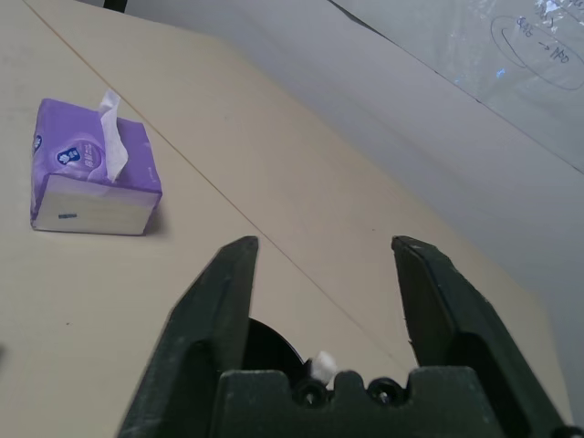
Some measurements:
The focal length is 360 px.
Query: How far away does point column 149, row 230 sit from the point where this was shot?
A) 81 centimeters
B) 174 centimeters
C) 372 centimeters
D) 38 centimeters
Result: D
Query: What is the distance between the camera and point column 59, row 132?
A) 65 centimeters
B) 32 centimeters
Result: B
Query: If you stretched a string from point column 144, row 58 straight to point column 66, row 180, how long would it be?
A) 53 centimeters
B) 80 centimeters
Result: A
Query: How much more distant than point column 396, row 322 is point column 380, row 236?
A) 13 centimeters
B) 19 centimeters
Result: B
Query: Looking at this photo, what's the depth of point column 66, row 180?
A) 80 centimeters
B) 29 centimeters
C) 48 centimeters
Result: B
Query: How far is point column 144, row 58 from me, looking through this camera?
A) 72 centimeters
B) 108 centimeters
Result: A
